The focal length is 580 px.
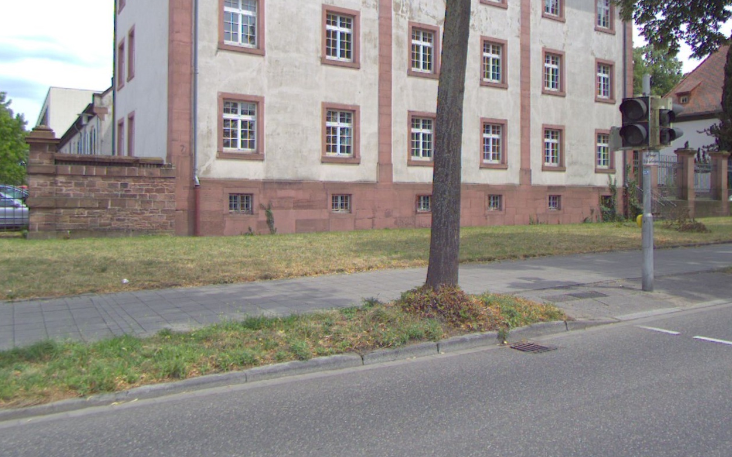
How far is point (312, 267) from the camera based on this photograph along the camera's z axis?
10.0 metres

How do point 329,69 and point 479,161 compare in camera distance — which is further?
point 479,161

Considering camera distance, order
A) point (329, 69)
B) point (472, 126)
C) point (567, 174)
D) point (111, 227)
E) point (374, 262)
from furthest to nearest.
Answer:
point (567, 174)
point (472, 126)
point (329, 69)
point (111, 227)
point (374, 262)

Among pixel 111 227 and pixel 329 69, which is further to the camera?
pixel 329 69

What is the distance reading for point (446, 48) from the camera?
6.86 m

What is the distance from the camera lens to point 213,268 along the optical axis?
9646 mm

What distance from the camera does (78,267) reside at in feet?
31.0

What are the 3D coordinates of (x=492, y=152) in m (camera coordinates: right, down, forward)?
(5.33, -3.15, 24.75)

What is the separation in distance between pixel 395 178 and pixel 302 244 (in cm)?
977

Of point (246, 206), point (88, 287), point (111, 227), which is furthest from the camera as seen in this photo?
point (246, 206)

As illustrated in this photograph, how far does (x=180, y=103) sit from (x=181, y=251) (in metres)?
7.64

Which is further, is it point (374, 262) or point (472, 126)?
point (472, 126)

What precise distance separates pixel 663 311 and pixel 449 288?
3.27 m

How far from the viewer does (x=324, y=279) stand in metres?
8.99

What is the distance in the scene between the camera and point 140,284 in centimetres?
838

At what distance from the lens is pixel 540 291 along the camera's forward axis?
846 cm

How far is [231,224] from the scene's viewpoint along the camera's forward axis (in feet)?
59.6

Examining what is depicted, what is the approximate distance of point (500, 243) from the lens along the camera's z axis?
1389 cm

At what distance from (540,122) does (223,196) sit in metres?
15.2

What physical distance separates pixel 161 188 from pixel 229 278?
897cm

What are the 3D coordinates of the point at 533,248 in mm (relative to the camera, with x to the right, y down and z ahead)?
(3734, 427, 13268)

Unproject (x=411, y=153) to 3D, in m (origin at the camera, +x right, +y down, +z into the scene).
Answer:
(1.73, -2.81, 22.33)

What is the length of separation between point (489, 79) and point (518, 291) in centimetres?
1755
